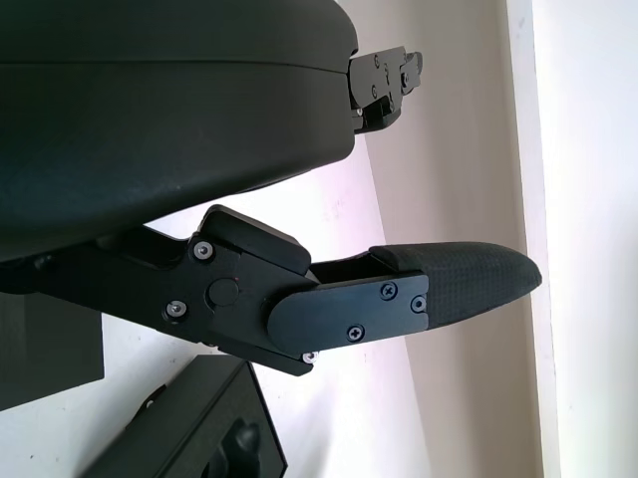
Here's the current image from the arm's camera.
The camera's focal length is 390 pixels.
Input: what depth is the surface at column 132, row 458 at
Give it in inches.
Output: It's about 6.2in away.
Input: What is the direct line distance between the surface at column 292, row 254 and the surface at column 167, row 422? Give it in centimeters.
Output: My estimate is 13.5cm.
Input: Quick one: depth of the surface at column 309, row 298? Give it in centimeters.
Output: I'd say 7.8cm.
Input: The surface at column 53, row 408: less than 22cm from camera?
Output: Yes.
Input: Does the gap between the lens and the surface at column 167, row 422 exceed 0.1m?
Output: Yes.
